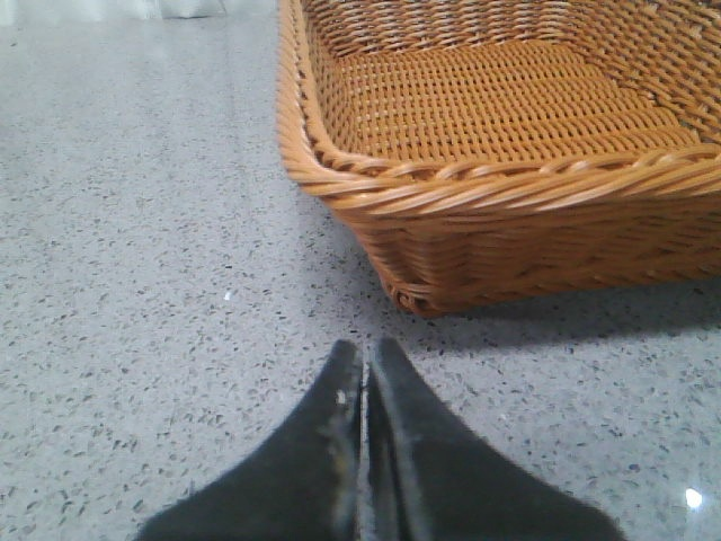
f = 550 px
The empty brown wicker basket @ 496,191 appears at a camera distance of 13.4 cm.
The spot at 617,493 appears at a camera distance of 14.2 cm.
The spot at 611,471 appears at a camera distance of 14.7 cm.
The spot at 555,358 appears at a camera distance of 17.9 cm.
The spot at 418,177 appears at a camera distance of 14.1 cm.
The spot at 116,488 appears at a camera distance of 14.7 cm.
